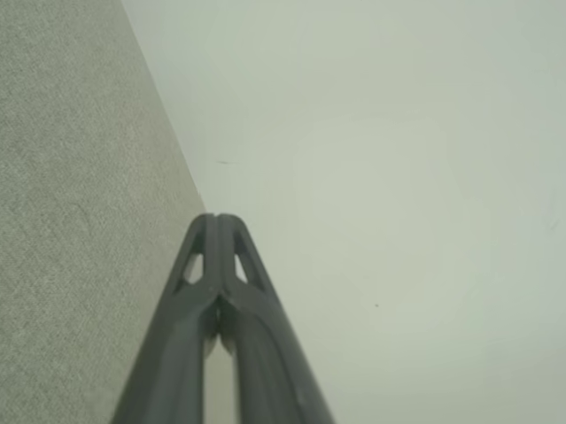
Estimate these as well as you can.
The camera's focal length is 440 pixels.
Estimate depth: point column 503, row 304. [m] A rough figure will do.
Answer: 0.87 metres
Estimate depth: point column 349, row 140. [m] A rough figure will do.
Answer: 0.66 metres
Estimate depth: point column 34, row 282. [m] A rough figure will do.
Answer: 0.18 metres
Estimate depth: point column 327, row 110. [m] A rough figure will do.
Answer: 0.63 metres
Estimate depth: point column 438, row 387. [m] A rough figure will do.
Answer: 1.01 metres
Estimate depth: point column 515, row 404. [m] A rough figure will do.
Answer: 1.06 metres
